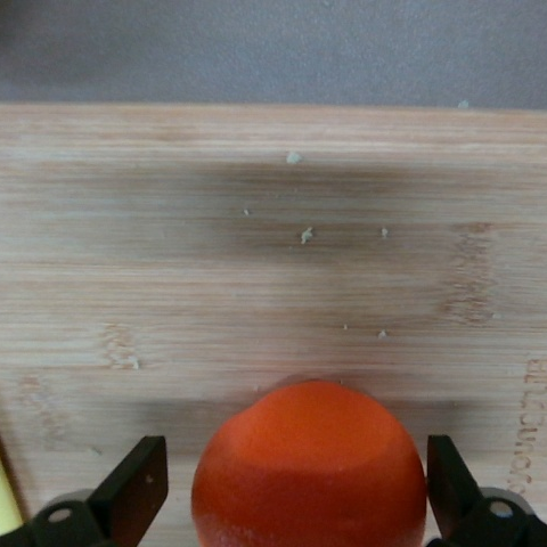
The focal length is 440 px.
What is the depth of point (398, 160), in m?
0.138
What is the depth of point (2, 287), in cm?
15.2
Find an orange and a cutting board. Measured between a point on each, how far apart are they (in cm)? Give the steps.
Orange: at (313, 467), depth ≈ 12.2 cm
Cutting board: at (169, 262), depth ≈ 14.9 cm
Offset across the image ≈ 7.6 cm
Depth offset = 14.9 − 12.2 = 2.7 cm
Straight-line distance = √(offset across the image² + depth offset²) = √(7.6² + 2.7²) = 8.1 cm
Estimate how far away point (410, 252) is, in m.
0.147
